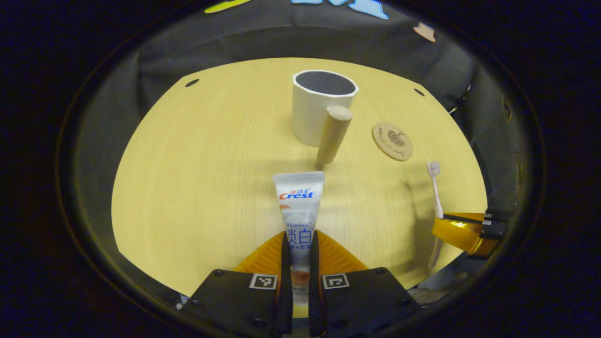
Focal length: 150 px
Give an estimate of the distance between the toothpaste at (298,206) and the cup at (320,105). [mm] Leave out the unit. 125
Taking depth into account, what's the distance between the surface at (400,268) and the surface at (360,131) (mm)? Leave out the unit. 287
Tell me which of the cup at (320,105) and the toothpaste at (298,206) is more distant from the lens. cup
